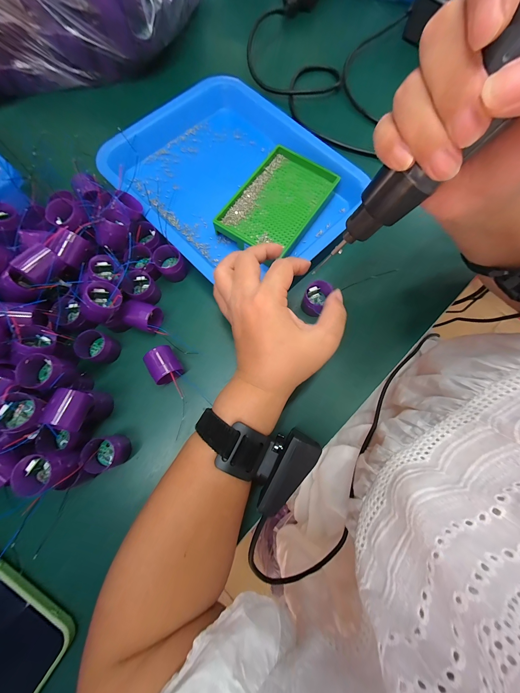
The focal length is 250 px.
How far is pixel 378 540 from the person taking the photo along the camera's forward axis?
175mm

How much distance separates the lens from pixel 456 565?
126 mm

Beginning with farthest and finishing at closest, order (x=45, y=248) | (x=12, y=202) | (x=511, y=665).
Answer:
(x=12, y=202), (x=45, y=248), (x=511, y=665)

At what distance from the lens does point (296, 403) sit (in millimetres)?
250

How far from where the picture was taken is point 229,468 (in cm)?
18.0

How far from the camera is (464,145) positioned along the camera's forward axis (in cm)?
11.3

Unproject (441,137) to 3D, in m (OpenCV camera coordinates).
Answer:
(0.084, -0.097, 0.116)

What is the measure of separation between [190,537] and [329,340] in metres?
0.170

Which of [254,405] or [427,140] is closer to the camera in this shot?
[427,140]

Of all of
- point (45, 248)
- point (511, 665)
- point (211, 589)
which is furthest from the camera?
point (45, 248)

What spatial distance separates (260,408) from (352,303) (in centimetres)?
18.2

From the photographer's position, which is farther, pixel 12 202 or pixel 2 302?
pixel 12 202

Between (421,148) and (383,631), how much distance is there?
0.246 m

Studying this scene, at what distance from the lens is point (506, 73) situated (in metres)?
0.094

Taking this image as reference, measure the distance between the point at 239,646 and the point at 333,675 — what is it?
56mm

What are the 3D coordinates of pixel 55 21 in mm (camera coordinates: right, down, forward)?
(-252, -401, 308)

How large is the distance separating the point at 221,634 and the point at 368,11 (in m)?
0.823

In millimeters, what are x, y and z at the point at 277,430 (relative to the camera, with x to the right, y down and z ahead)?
(16, 78, 232)

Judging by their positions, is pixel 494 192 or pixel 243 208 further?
pixel 243 208

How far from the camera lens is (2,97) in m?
0.355

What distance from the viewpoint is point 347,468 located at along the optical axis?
0.311m

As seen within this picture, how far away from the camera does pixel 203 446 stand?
0.614 ft

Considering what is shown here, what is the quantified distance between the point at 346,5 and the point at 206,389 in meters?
0.693
